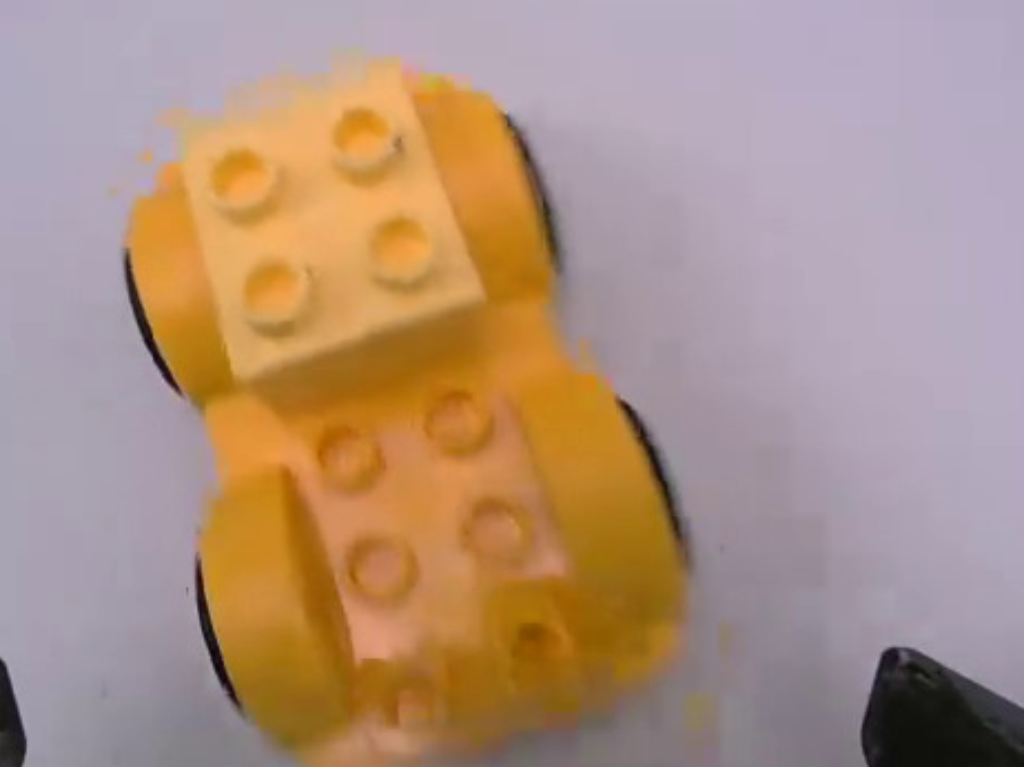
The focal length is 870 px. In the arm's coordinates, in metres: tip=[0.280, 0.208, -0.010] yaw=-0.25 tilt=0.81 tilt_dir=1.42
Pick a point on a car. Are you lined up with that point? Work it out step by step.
Car: at (426, 561)
Where the gripper would land if lowered vertically: (454, 703)
Error right in the picture ≈ -0.003 m
Error up in the picture ≈ 0.018 m
Picture right, in the arm's axes = (cos(yaw), sin(yaw)) = (cos(-0.25), sin(-0.25)) = (0.969, -0.247)
Picture up, in the arm's axes = (-sin(yaw), cos(yaw)) = (0.247, 0.969)
Move = error right * picture right + error up * picture up = -0.003 * (0.969, -0.247) + 0.018 * (0.247, 0.969) = (0.002, 0.018) m
Goal = tip + move = (0.280, 0.208) + (0.002, 0.018) = (0.282, 0.226) m
Distance to move = sqrt(0.002^2 + 0.018^2) = 0.018 m
Lined up (within 0.02 m)? 0.018 < 0.02, so yes
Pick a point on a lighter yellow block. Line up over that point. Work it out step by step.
Lighter yellow block: at (322, 227)
Where the gripper would land if lowered vertically: (454, 703)
Error right in the picture ≈ -0.014 m
Error up in the picture ≈ 0.055 m
Picture right, in the arm's axes = (cos(yaw), sin(yaw)) = (cos(-0.25), sin(-0.25)) = (0.969, -0.247)
Picture up, in the arm's axes = (-sin(yaw), cos(yaw)) = (0.247, 0.969)
Move = error right * picture right + error up * picture up = -0.014 * (0.969, -0.247) + 0.055 * (0.247, 0.969) = (0.000, 0.057) m
Goal = tip + move = (0.280, 0.208) + (0.000, 0.057) = (0.280, 0.265) m
Distance to move = sqrt(0.000^2 + 0.057^2) = 0.057 m
Lined up to begin with (within 0.02 m)? 0.057 >= 0.02, so no
